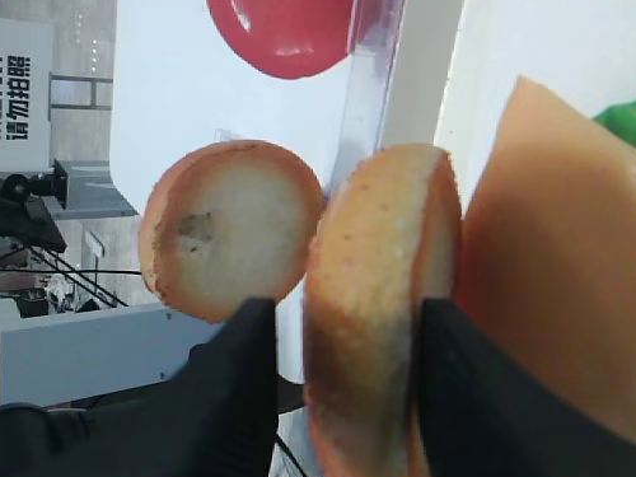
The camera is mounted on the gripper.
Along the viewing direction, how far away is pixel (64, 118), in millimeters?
4039

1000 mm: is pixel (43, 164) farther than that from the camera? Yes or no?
Yes.

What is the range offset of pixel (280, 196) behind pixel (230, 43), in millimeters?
49

